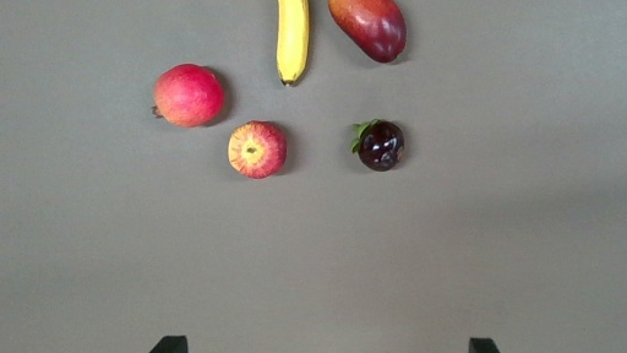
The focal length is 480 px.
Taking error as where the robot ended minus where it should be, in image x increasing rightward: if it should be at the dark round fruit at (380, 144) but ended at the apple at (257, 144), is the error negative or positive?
negative
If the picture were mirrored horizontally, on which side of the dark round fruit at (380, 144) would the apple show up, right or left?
right
